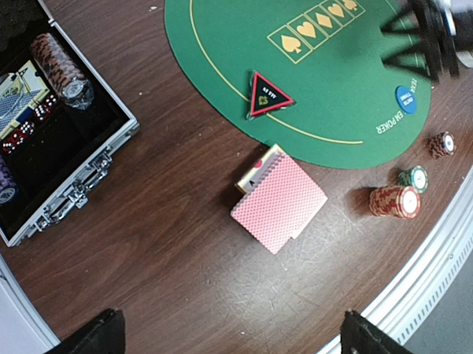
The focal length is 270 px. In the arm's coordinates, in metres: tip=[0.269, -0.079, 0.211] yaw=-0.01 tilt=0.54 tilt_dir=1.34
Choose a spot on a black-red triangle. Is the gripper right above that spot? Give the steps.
Black-red triangle: at (269, 97)
Spot straight below the gripper: (206, 255)
Offset right in the image: about 0.071 m
Offset up in the image: about 0.187 m
Image right, in the arm's axes = (cos(yaw), sin(yaw)) = (cos(-0.01), sin(-0.01)) = (1.000, -0.010)
Image up, in the arm's axes = (-sin(yaw), cos(yaw)) = (0.010, 1.000)
Move = offset right * image right + offset up * image up = 0.071 * (1.000, -0.010) + 0.187 * (0.010, 1.000) = (0.073, 0.186) m
Goal = tip + move = (0.269, -0.079) + (0.073, 0.186) = (0.342, 0.107) m
Distance to move = sqrt(0.073^2 + 0.186^2) = 0.200 m
Lined up (within 0.02 m)? 0.200 >= 0.02, so no
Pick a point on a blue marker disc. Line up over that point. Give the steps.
Blue marker disc: at (405, 97)
Spot straight below the gripper: (206, 255)
Offset right in the image: about 0.321 m
Offset up in the image: about 0.236 m
Image right, in the arm's axes = (cos(yaw), sin(yaw)) = (cos(-0.01), sin(-0.01)) = (1.000, -0.010)
Image up, in the arm's axes = (-sin(yaw), cos(yaw)) = (0.010, 1.000)
Move = offset right * image right + offset up * image up = 0.321 * (1.000, -0.010) + 0.236 * (0.010, 1.000) = (0.323, 0.233) m
Goal = tip + move = (0.269, -0.079) + (0.323, 0.233) = (0.592, 0.154) m
Distance to move = sqrt(0.323^2 + 0.233^2) = 0.398 m
Already lined up (within 0.02 m)? 0.398 >= 0.02, so no
